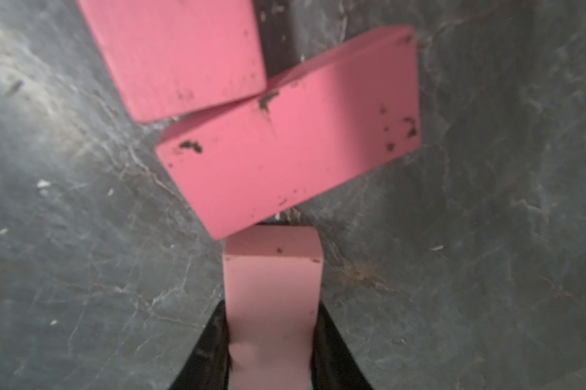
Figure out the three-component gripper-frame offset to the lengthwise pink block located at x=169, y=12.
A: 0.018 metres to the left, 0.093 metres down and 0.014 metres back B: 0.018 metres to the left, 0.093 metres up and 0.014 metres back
B
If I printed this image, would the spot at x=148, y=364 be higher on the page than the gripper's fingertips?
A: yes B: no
B
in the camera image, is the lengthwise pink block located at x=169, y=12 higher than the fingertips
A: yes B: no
A
